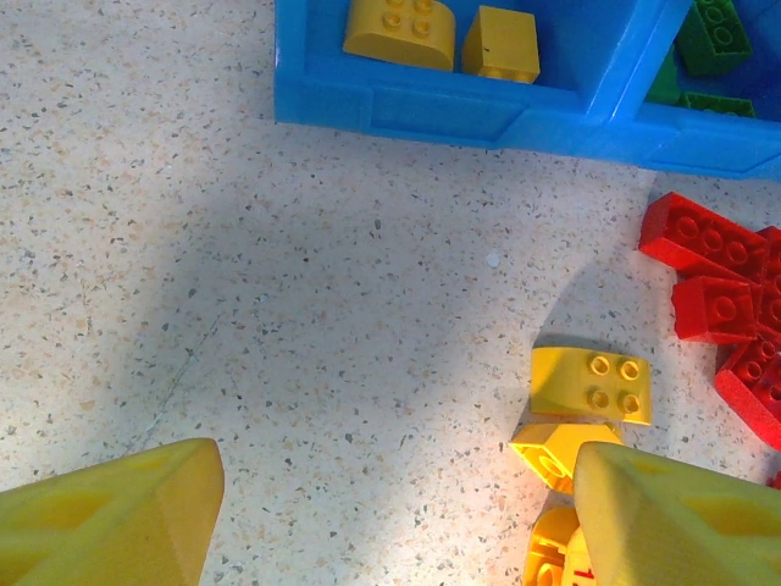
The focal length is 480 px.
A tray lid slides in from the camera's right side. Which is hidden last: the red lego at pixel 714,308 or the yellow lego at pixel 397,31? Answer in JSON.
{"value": "the yellow lego"}

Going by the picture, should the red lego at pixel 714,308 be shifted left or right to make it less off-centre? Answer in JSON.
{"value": "left"}

